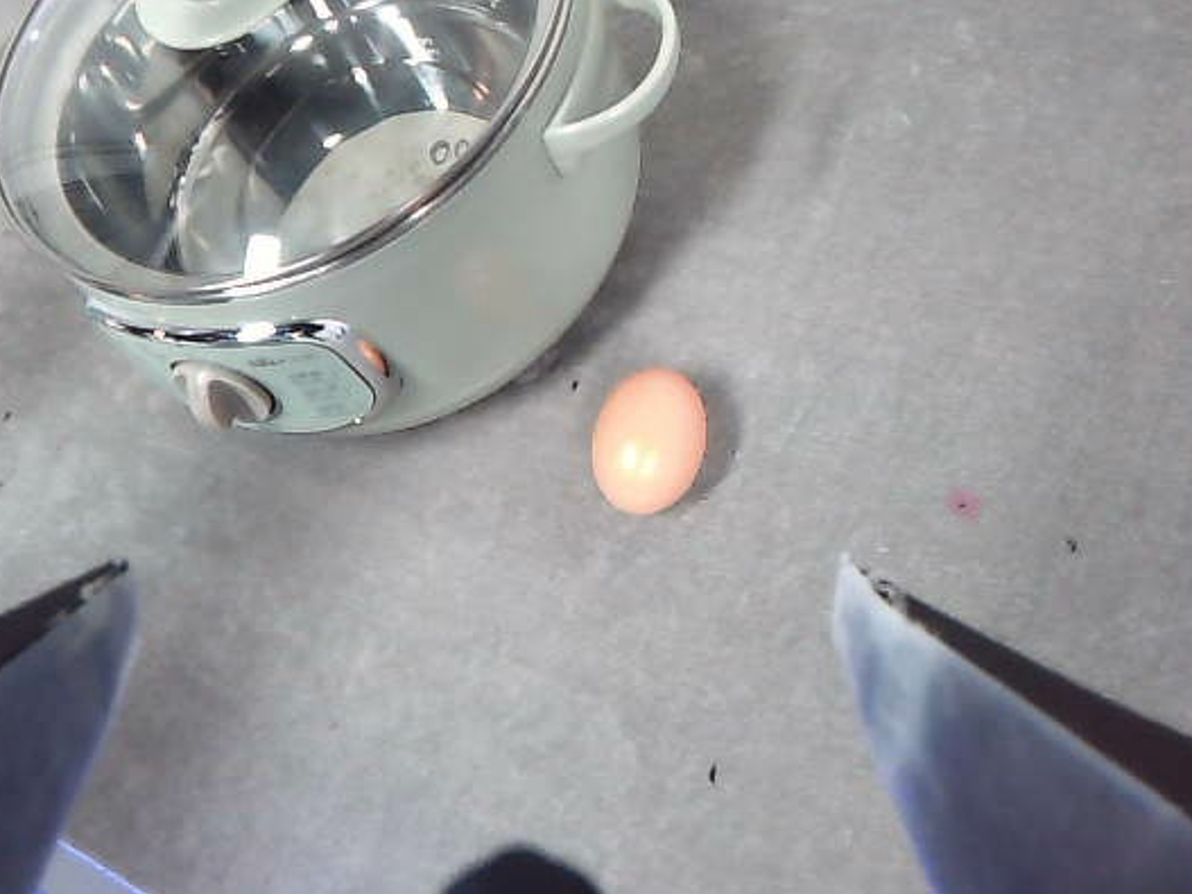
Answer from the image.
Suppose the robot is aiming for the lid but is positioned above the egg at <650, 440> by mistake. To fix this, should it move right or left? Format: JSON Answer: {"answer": "left"}
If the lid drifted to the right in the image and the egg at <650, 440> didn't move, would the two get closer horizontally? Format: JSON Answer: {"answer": "yes"}
